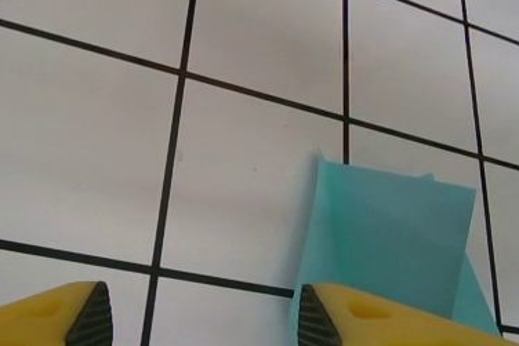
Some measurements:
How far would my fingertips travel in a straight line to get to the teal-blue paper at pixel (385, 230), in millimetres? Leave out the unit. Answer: 213
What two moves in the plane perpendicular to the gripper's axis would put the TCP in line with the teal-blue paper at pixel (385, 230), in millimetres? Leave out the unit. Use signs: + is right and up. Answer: [95, -109]
